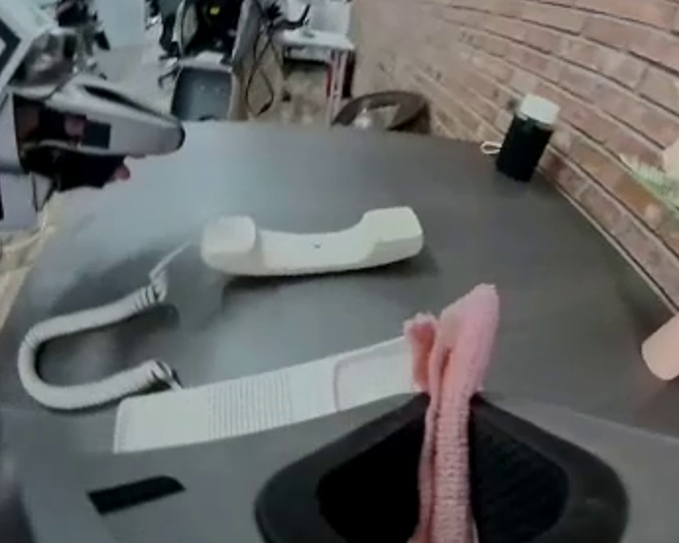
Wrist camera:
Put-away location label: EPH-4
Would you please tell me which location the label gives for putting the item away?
EPH-4
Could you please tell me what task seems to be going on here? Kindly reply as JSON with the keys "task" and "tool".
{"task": "wiping down a desk telephone", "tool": "pink cloth held in the gripper"}
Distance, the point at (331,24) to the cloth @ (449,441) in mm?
4756
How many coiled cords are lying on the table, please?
There is one coiled cord on the table.
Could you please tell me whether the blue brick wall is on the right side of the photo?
It's on the right, but reddish-brown.
